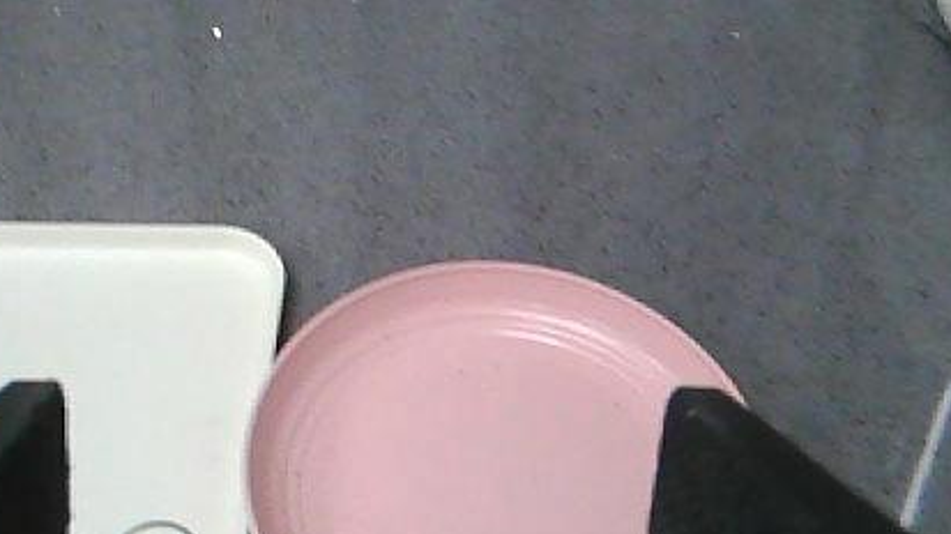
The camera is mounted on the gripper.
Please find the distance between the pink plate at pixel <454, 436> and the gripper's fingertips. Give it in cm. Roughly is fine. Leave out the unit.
35
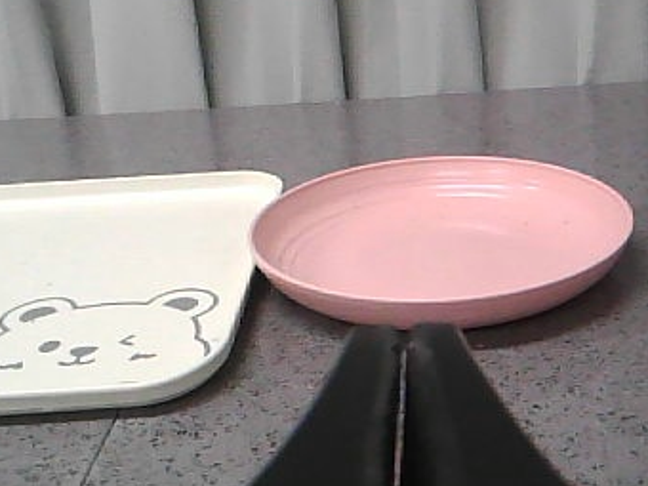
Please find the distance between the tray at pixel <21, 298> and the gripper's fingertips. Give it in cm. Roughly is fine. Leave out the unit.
41
